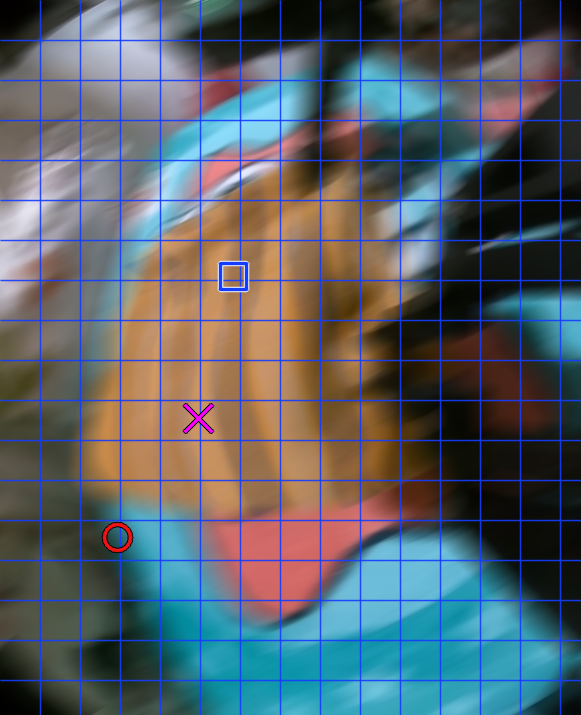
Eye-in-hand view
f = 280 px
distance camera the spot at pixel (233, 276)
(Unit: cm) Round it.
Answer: Around 15 cm.
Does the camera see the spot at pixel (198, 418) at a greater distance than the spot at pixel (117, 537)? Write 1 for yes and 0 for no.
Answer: 0
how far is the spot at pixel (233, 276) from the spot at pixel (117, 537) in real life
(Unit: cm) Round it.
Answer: It's about 33 cm.
